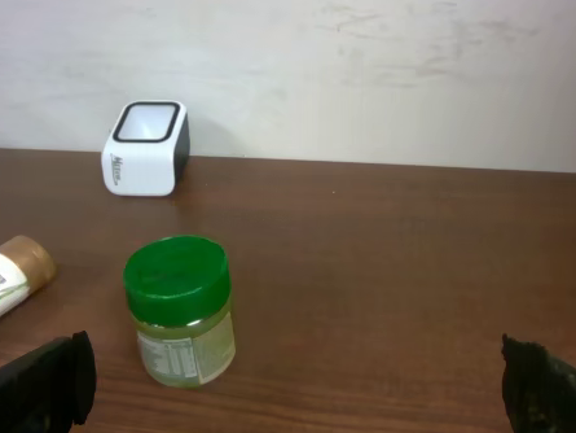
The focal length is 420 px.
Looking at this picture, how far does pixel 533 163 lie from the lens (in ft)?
1.961

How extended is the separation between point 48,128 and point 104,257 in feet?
1.156

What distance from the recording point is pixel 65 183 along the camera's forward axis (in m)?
0.566

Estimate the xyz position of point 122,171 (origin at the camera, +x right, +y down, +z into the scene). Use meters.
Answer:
(-0.203, -0.055, 0.513)

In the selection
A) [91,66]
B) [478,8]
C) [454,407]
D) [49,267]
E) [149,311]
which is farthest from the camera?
[91,66]

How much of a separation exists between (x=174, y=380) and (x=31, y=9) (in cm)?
56.3

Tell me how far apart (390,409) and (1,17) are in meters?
0.691

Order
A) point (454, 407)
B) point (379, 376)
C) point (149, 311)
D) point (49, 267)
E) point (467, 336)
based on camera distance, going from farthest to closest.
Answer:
point (49, 267) > point (467, 336) > point (379, 376) > point (454, 407) > point (149, 311)

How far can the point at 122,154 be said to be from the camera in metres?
0.506

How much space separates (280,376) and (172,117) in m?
0.379

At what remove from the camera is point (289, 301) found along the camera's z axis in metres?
0.365

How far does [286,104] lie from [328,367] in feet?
1.302

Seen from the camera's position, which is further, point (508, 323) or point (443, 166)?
point (443, 166)

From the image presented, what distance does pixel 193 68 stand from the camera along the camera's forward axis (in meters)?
0.585

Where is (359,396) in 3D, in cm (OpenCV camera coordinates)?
(4.8, 12.0, 28.3)

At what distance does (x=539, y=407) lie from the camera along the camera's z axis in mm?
82

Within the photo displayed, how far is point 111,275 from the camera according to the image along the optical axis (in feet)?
1.298

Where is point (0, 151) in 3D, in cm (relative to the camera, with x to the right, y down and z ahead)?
(-46.3, -10.5, 66.8)

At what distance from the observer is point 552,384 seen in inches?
3.07

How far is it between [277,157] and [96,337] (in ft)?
1.264

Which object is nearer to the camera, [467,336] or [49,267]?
[467,336]

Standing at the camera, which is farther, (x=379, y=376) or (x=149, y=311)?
(x=379, y=376)

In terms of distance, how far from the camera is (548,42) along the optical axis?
1.696 feet
